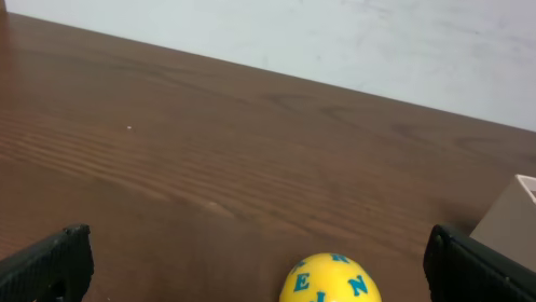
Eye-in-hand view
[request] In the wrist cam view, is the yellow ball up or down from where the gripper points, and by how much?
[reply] Down by 10.7 cm.
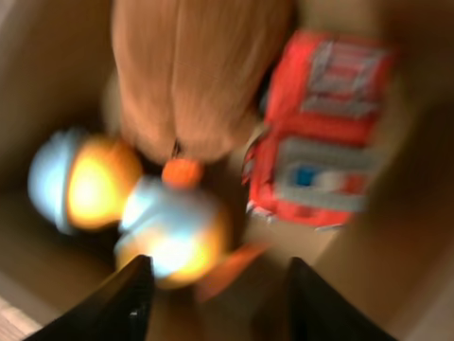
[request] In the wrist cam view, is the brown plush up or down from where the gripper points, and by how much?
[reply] Up by 6.5 cm.
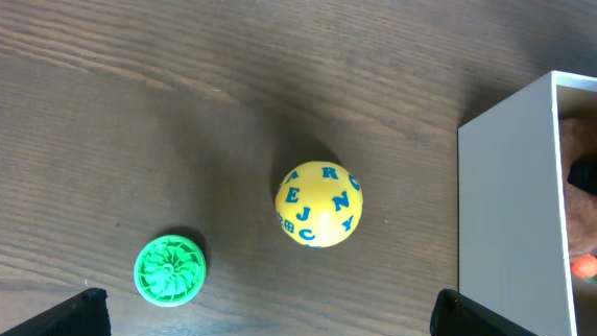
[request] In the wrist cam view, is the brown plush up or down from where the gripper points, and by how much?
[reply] Up by 0.2 cm.
